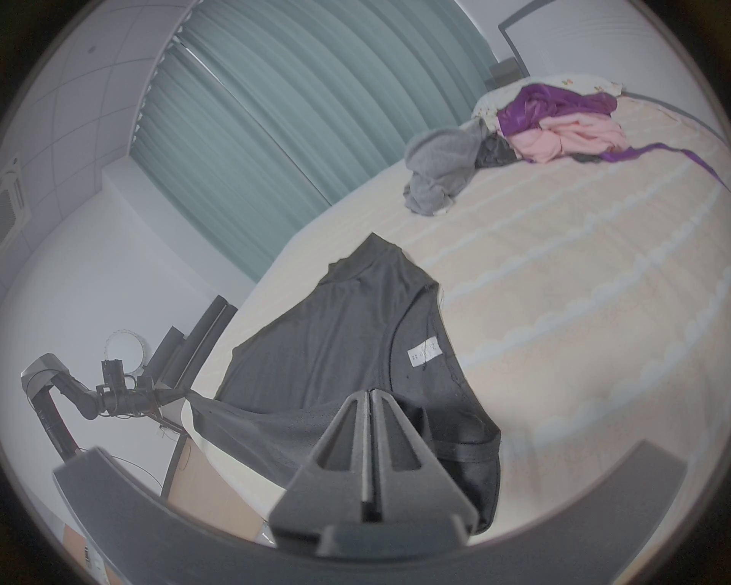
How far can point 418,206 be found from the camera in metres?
0.354

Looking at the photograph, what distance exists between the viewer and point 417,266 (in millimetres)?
259

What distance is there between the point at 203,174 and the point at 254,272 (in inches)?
50.82

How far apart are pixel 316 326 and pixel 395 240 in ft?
0.710

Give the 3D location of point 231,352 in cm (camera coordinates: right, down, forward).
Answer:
(-44.7, 20.2, 56.6)

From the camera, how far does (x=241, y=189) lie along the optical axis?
1568 millimetres

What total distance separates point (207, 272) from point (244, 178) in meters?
1.209

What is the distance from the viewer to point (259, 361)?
0.380 metres

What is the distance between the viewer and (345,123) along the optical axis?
115.6 centimetres

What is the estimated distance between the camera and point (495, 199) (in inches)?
10.27

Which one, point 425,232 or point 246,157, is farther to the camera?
point 246,157

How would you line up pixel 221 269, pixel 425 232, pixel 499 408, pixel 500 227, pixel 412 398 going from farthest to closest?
pixel 221 269 > pixel 425 232 > pixel 500 227 > pixel 412 398 > pixel 499 408

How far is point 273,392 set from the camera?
27.5cm

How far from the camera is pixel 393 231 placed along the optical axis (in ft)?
1.312

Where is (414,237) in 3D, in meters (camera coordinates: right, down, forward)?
(0.085, -0.096, 0.335)

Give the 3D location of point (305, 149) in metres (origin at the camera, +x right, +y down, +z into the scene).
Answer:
(-0.471, -1.128, 1.314)

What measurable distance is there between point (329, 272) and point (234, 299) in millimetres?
2378

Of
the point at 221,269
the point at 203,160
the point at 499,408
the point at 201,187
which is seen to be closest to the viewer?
the point at 499,408

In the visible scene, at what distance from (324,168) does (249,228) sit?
1.062 meters

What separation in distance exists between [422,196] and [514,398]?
32.9 centimetres

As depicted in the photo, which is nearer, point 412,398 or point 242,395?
point 412,398

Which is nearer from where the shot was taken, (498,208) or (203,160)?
(498,208)

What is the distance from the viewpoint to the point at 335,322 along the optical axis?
29.9 centimetres
